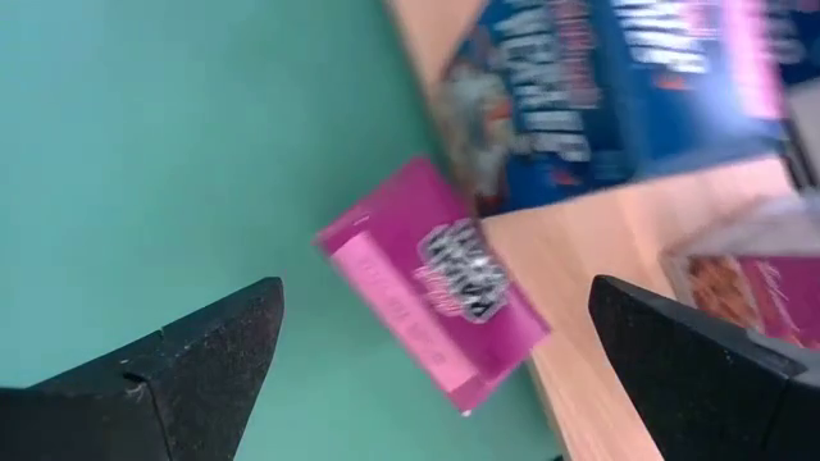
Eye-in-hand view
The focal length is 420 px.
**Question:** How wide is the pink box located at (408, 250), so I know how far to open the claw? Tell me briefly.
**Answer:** 39 mm wide.

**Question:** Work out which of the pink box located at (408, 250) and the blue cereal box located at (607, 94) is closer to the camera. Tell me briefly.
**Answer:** Should be the blue cereal box.

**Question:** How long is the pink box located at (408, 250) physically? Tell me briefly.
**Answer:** I'd guess 70 mm.

